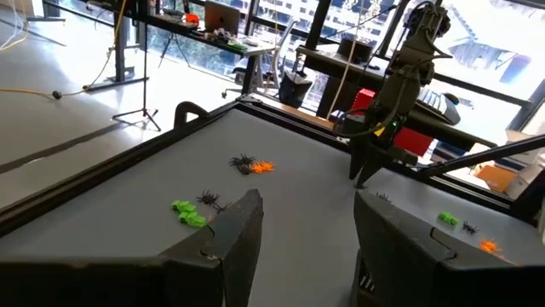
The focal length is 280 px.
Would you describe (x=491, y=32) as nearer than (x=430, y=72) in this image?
No

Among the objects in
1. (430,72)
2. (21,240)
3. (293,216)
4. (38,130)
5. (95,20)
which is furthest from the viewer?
(95,20)

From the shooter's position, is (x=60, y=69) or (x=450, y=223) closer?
(x=450, y=223)

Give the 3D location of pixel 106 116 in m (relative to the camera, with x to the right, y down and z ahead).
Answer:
(-1.339, -0.317, 2.180)

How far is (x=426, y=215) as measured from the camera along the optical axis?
541mm

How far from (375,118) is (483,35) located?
3125 mm

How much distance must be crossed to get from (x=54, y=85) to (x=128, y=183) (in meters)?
2.70

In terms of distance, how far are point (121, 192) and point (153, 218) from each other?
69mm

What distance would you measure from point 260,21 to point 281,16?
268mm

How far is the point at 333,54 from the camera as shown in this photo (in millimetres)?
1126

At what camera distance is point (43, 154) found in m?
1.64

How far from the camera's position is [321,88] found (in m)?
3.26

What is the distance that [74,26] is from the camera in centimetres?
341.2

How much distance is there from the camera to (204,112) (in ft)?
2.02

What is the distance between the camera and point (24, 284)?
3.6 cm

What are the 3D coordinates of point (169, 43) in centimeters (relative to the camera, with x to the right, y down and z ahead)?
(-132.7, -142.8, 346.2)

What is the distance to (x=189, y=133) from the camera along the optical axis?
1.867 feet

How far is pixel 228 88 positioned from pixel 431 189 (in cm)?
295.3

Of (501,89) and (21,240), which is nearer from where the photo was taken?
(21,240)

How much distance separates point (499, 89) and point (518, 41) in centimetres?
45.8

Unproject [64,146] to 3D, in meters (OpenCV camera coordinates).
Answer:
(-1.355, -0.064, 1.755)

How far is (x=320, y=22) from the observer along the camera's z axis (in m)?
1.06

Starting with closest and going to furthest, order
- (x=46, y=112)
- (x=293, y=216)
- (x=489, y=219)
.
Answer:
(x=293, y=216) < (x=489, y=219) < (x=46, y=112)
